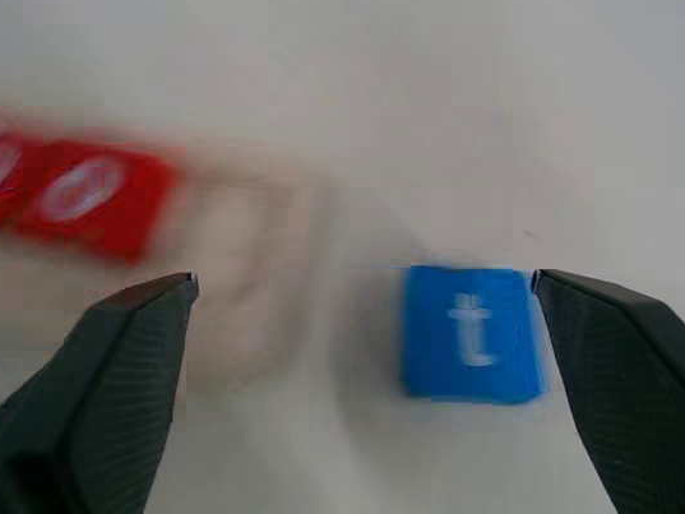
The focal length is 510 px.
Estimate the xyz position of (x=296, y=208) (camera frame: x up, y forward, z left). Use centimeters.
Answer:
(1.4, 14.1, 1.3)

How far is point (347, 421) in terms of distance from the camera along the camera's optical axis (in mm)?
118

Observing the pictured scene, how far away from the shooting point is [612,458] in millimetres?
75

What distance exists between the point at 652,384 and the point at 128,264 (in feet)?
0.372

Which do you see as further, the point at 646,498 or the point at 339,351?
the point at 339,351

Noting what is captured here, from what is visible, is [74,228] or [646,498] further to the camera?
[74,228]

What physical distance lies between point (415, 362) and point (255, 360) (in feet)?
0.126

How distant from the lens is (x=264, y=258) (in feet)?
0.439

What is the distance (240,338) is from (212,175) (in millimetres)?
48

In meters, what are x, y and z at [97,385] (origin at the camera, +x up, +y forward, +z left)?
(-0.016, 0.062, 0.030)

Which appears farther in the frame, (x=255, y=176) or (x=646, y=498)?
(x=255, y=176)

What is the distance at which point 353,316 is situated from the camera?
0.129 m

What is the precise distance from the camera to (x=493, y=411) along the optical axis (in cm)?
11.8

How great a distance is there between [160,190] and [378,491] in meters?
0.092

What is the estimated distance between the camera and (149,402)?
77mm

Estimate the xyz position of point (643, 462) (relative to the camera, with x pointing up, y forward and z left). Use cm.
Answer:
(-2.8, 6.9, -4.1)

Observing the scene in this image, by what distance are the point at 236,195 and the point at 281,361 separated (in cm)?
4.8

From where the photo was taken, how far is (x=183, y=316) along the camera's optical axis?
96mm

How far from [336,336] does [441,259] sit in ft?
0.117

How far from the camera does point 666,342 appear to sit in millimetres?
68

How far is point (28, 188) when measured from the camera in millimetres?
129
